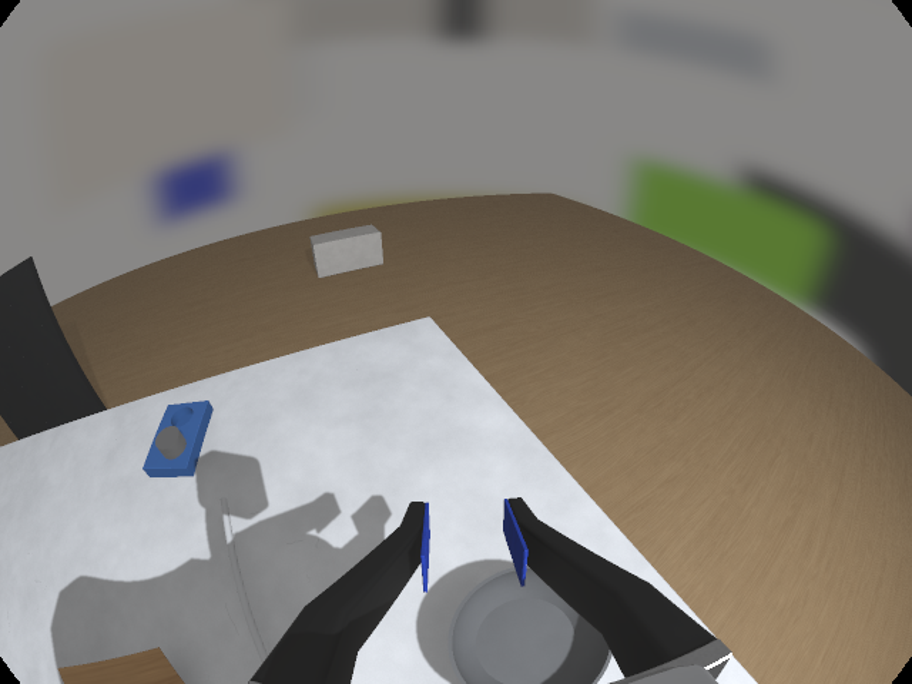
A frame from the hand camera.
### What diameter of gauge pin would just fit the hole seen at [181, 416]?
30 mm

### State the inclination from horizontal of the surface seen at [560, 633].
0 degrees

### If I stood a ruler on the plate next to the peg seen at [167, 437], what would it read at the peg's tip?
15 mm

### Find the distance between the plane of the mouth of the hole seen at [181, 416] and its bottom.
11 mm

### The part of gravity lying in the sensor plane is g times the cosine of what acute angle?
35 degrees

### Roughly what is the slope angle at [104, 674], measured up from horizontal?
44 degrees

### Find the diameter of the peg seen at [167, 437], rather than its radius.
30 mm

